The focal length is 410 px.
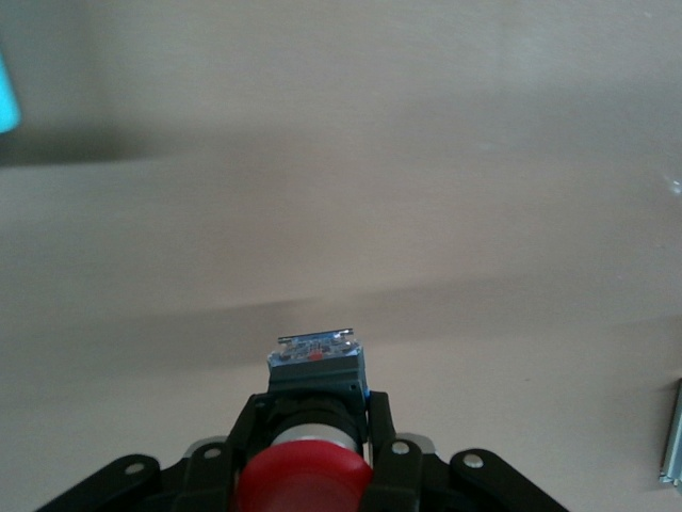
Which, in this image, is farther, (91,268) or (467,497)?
(91,268)

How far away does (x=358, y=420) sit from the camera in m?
0.145

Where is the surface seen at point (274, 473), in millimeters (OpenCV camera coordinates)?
(-18, 56, 108)

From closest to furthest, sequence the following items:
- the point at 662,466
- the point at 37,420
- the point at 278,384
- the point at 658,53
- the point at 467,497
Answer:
the point at 467,497 → the point at 278,384 → the point at 658,53 → the point at 37,420 → the point at 662,466

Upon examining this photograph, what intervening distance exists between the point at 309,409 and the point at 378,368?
0.382 feet

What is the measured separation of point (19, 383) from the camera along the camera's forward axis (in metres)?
0.231

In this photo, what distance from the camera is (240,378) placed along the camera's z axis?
0.241 m

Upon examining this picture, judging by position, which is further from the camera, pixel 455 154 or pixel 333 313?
pixel 333 313

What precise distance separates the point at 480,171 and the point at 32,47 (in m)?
0.204

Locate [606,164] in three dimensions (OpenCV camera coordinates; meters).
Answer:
(0.134, -0.049, 0.209)

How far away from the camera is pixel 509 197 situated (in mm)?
212

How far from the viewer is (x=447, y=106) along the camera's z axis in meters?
0.191

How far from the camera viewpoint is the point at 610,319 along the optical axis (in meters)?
0.246

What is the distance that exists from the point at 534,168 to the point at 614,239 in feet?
0.218

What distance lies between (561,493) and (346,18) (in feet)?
1.131

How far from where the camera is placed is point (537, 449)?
28.5cm

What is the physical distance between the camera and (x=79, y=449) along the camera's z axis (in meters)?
0.252

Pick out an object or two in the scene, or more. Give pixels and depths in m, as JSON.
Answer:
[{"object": "red mushroom-cap button", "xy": [304, 480], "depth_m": 0.107}]
